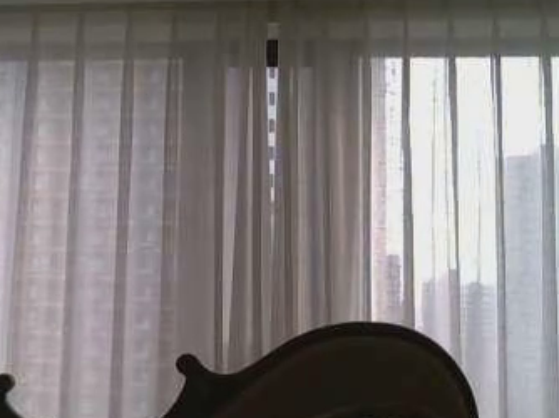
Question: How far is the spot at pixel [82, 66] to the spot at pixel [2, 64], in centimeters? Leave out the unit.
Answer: 33.5

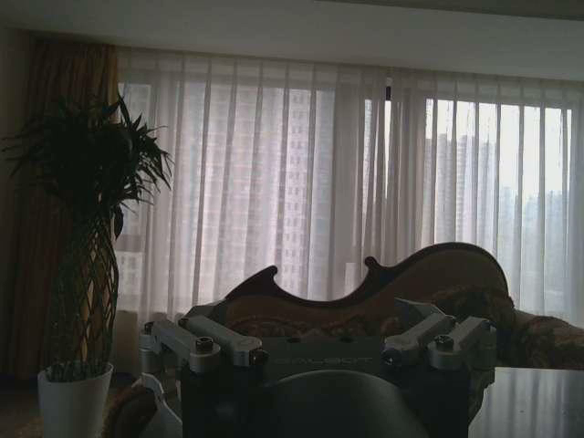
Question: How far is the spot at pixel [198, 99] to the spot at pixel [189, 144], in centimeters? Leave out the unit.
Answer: 33.9

